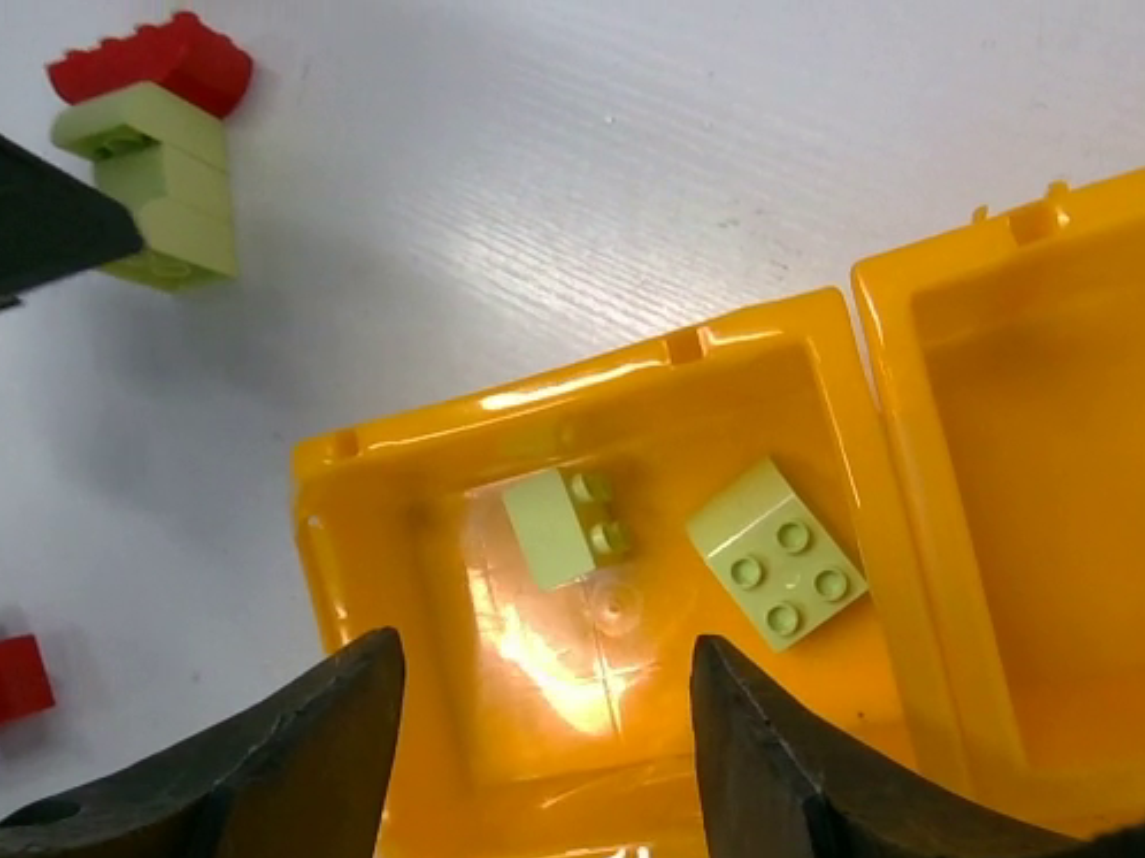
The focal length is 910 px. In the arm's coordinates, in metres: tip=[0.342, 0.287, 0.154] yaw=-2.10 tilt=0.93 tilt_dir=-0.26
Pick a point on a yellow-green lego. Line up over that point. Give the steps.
Yellow-green lego: at (757, 537)
Spot straight below the gripper: (708, 608)
Offset right in the picture ≈ 0.018 m
Offset up in the picture ≈ 0.021 m
Picture right, in the arm's axes = (cos(yaw), sin(yaw)) = (cos(-2.10), sin(-2.10)) = (-0.505, -0.863)
Picture up, in the arm's axes = (-sin(yaw), cos(yaw)) = (0.863, -0.505)
Move = offset right * picture right + offset up * picture up = 0.018 * (-0.505, -0.863) + 0.021 * (0.863, -0.505) = (0.009, -0.026) m
Goal = tip + move = (0.342, 0.287) + (0.009, -0.026) = (0.351, 0.261) m
Distance to move = sqrt(0.009^2 + (-0.026)^2) = 0.028 m
Lined up before moving (within 0.02 m)? 0.028 >= 0.02, so no
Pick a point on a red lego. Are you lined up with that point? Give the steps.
Red lego: at (180, 54)
Spot straight below the gripper: (708, 608)
Offset right in the picture ≈ -0.166 m
Offset up in the picture ≈ 0.180 m
Picture right, in the arm's axes = (cos(yaw), sin(yaw)) = (cos(-2.10), sin(-2.10)) = (-0.505, -0.863)
Picture up, in the arm's axes = (-sin(yaw), cos(yaw)) = (0.863, -0.505)
Move = offset right * picture right + offset up * picture up = -0.166 * (-0.505, -0.863) + 0.180 * (0.863, -0.505) = (0.239, 0.052) m
Goal = tip + move = (0.342, 0.287) + (0.239, 0.052) = (0.581, 0.339) m
Distance to move = sqrt(0.239^2 + 0.052^2) = 0.245 m
Lined up (within 0.02 m)? 0.245 >= 0.02, so no
